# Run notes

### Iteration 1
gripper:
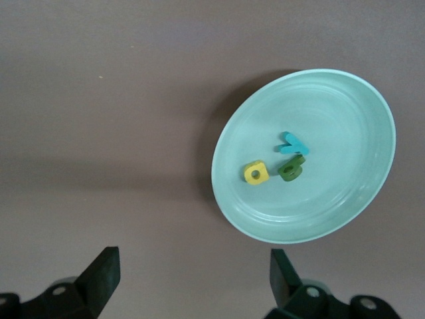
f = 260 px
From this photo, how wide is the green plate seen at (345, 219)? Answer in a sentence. Width-wise, the green plate seen at (345, 219) comes in at 19.5 cm.

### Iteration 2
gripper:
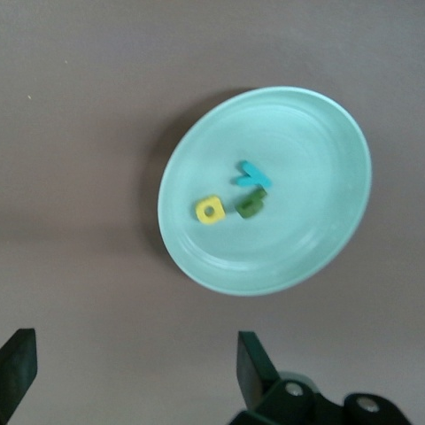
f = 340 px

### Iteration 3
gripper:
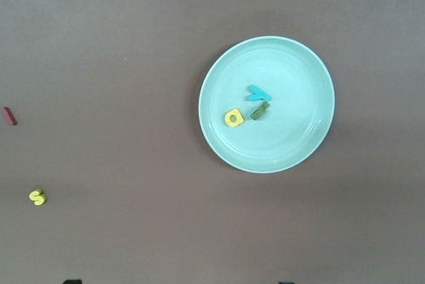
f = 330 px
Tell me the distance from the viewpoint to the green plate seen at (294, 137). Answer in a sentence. The camera sees the green plate seen at (294, 137) at a depth of 51.6 cm.
